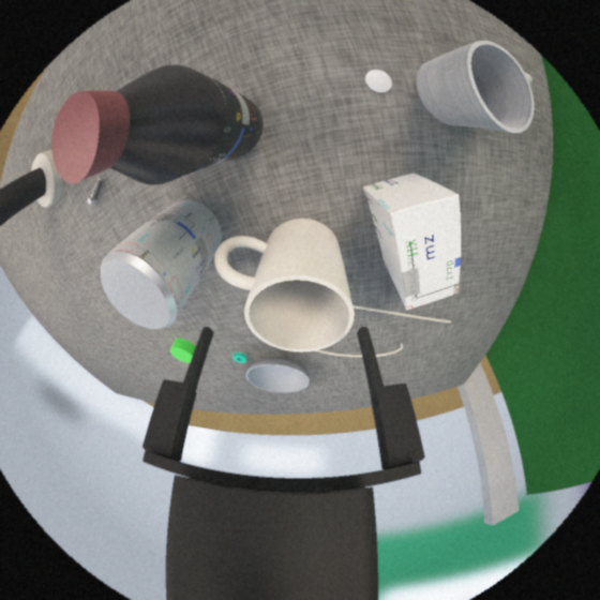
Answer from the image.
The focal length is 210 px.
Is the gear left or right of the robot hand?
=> Left.
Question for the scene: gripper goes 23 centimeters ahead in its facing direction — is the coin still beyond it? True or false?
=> False.
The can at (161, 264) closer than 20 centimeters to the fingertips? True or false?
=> True.
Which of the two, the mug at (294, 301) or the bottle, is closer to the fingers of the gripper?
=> The mug.
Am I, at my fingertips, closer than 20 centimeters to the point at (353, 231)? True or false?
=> True.
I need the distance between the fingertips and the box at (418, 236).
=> Roughly 10.7 centimeters.
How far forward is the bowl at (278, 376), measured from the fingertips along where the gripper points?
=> Roughly 12.0 centimeters.
